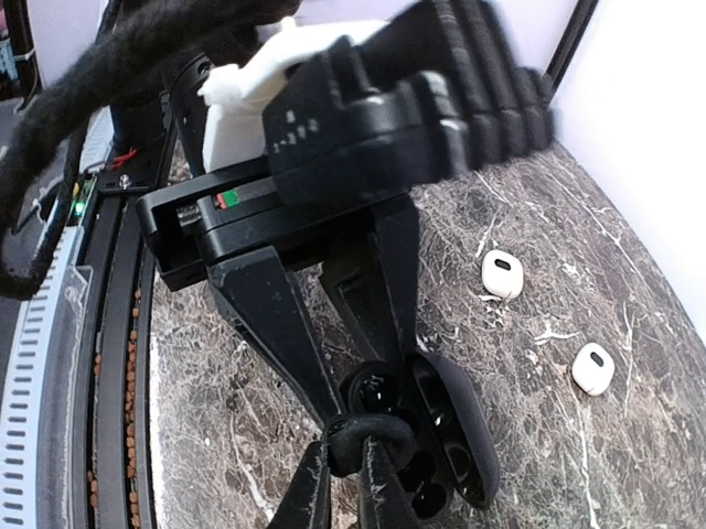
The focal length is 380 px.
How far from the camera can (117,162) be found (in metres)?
0.364

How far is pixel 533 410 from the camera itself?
28.4 centimetres

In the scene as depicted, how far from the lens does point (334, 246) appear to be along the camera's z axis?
0.145 metres

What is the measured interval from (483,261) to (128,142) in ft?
1.387

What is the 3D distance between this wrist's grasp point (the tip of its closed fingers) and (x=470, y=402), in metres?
0.044

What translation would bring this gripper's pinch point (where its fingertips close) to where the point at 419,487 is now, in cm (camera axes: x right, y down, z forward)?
(2.7, 2.6, 2.1)

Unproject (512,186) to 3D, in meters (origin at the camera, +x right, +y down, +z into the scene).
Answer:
(0.245, -0.113, 0.500)

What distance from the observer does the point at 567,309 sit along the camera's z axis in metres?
0.369

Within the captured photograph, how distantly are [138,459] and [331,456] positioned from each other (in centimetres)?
19.8

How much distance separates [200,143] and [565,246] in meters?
0.466

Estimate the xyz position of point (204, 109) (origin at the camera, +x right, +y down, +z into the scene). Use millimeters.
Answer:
(-51, -58, 126)

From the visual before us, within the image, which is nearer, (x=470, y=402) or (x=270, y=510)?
(x=470, y=402)

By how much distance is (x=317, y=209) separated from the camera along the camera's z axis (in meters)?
0.111

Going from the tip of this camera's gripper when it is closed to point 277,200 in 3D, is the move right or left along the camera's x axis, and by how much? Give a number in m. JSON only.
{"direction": "left", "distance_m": 0.019}

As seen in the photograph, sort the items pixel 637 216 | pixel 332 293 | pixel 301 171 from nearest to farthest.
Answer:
pixel 301 171
pixel 332 293
pixel 637 216

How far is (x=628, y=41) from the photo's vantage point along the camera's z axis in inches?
18.85

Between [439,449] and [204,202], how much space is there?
0.111 m

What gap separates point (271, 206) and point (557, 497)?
1.025 feet

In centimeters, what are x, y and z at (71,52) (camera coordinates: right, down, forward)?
(-44.2, -34.7, 43.8)

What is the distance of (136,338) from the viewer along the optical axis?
0.868 feet

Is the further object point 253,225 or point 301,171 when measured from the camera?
point 253,225

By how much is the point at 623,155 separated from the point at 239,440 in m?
0.747

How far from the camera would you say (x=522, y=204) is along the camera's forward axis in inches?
18.76

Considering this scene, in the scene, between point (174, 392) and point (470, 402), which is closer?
point (470, 402)

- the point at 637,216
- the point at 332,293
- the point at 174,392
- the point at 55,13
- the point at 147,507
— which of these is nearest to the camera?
the point at 332,293

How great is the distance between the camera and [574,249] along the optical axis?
44.0cm

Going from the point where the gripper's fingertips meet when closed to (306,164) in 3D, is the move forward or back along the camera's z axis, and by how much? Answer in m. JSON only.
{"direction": "back", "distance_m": 0.034}
